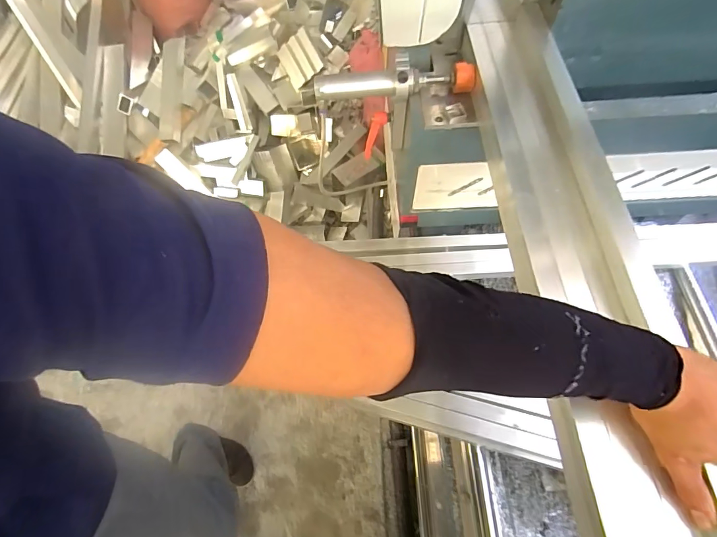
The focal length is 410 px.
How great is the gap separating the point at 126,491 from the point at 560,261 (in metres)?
0.61

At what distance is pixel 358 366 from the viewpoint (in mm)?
185

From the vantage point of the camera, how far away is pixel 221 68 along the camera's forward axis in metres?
1.36

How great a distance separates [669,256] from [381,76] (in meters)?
0.63

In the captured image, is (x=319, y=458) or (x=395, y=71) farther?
(x=319, y=458)

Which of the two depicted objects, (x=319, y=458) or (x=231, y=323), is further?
(x=319, y=458)

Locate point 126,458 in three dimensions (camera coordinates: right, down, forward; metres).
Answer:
(-0.326, 0.265, 0.557)

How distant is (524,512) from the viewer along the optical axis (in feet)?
2.30

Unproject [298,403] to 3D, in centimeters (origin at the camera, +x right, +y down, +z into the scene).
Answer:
(-19.2, 42.4, 128.5)

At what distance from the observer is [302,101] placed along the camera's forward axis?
140.1 centimetres

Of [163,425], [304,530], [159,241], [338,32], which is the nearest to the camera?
[159,241]

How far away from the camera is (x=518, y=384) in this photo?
263 mm

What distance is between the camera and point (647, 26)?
724 millimetres

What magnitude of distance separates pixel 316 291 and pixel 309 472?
1189mm

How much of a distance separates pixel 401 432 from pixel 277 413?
1.519ft

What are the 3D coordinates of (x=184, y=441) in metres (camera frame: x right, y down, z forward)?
(-0.455, 0.448, 1.042)

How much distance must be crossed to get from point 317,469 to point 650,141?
1.12 m

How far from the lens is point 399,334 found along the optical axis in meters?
0.19

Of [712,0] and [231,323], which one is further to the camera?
[712,0]

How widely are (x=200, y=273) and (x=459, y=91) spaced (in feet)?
2.02

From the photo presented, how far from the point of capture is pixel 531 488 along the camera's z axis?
0.72 meters

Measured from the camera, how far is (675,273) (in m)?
0.83

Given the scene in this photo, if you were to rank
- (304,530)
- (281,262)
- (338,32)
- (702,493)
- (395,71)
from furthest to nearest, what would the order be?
(338,32) → (304,530) → (395,71) → (702,493) → (281,262)
